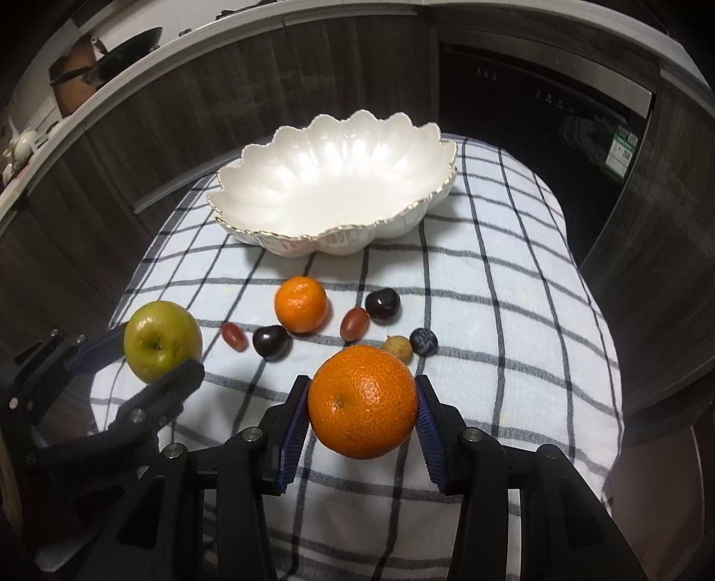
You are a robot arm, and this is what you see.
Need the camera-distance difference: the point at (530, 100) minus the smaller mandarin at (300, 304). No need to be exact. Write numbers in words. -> One hundred forty-eight millimetres.
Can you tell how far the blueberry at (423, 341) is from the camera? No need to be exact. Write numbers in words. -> One hundred ninety-four millimetres.
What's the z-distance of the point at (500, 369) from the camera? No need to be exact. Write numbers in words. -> One hundred eighty-four millimetres.
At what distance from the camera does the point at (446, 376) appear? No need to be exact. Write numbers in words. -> One hundred eighty-nine millimetres.
